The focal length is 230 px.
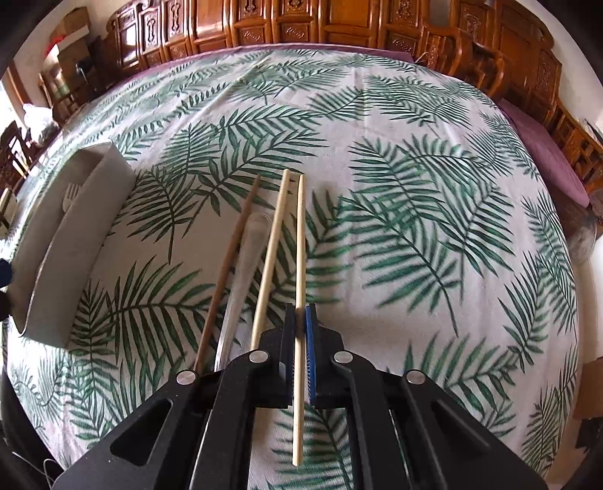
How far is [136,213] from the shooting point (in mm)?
175

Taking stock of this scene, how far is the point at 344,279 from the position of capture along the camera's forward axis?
141 mm

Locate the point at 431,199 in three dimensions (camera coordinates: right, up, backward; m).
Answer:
(0.109, 0.046, -0.167)

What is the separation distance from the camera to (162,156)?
207mm

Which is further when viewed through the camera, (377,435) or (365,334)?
(365,334)

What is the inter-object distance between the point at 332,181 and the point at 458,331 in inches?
5.67

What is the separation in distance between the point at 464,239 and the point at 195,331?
0.205 metres

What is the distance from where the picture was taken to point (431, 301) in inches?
5.18

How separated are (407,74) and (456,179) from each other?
28.9cm

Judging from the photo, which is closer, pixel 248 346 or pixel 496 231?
pixel 248 346

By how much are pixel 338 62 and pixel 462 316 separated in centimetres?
43.0

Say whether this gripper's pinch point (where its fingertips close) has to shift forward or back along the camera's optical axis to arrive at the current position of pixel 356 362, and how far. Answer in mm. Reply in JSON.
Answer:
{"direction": "back", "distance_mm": 52}

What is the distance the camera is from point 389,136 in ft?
0.665

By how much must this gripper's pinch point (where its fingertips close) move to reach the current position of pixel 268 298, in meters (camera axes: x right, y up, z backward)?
(-0.020, 0.010, -0.009)

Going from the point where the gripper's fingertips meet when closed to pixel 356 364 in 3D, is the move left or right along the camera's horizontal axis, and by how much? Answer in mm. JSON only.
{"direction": "right", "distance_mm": 19}

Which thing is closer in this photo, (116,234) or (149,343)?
(149,343)

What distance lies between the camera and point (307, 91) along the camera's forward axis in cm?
25.1

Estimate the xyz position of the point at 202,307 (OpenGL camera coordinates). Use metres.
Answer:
(-0.062, -0.034, -0.137)

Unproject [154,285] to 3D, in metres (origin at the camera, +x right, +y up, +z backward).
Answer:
(-0.106, -0.023, -0.144)

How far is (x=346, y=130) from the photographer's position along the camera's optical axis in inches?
8.13

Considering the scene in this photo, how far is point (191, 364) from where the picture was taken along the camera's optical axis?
0.121 m

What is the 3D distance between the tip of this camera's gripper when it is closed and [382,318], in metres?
0.048

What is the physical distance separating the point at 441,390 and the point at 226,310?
12.1 centimetres

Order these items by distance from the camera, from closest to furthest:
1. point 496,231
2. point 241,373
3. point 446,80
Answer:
point 241,373 → point 496,231 → point 446,80

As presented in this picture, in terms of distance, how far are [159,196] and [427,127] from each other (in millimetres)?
299

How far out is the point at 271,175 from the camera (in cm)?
18.1

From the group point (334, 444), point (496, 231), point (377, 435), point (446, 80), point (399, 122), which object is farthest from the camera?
point (446, 80)
